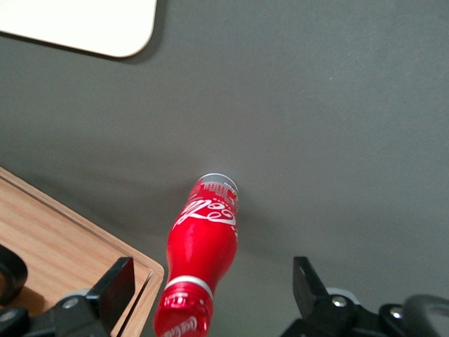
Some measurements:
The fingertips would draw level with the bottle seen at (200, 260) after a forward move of 0.008 m.
